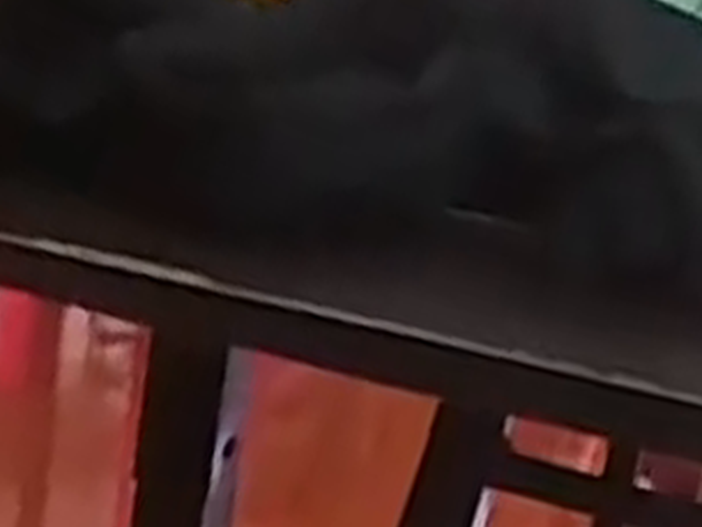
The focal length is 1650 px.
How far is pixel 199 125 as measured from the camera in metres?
0.552

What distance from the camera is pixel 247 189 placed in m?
0.547

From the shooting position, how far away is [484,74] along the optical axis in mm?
568

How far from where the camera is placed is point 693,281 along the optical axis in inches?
20.68

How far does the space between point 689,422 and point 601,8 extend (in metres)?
0.224

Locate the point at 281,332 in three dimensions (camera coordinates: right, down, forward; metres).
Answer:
(-0.019, 0.019, 0.465)

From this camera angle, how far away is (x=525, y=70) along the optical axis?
57.9cm

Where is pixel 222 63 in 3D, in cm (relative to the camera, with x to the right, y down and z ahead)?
(-4.4, -6.8, 56.2)

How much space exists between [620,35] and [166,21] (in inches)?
6.31

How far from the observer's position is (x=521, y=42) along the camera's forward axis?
0.589m

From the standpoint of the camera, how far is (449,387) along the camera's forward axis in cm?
45.0

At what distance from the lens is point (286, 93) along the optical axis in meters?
0.556

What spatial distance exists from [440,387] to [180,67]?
6.65 inches

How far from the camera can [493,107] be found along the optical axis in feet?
1.824

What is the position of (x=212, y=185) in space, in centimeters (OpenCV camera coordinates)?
(-4.6, -2.6, 54.6)
